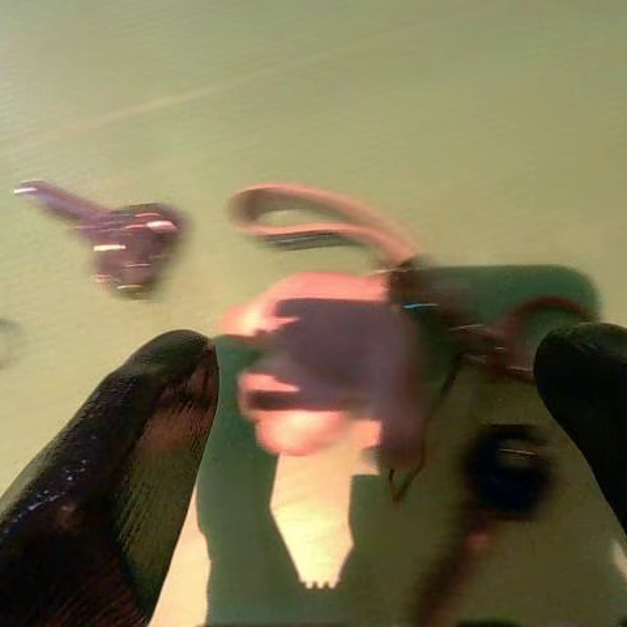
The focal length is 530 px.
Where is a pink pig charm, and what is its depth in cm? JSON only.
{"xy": [338, 362], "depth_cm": 10.9}
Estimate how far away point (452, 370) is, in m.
0.12
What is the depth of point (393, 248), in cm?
12.7
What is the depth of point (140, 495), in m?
0.07
